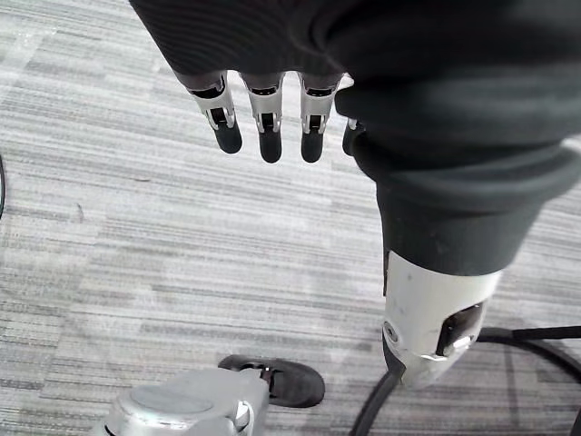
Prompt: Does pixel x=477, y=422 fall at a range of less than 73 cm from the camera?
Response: yes

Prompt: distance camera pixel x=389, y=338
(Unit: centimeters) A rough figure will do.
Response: 11 cm

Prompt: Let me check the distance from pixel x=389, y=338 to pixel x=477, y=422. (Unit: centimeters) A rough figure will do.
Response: 61 cm

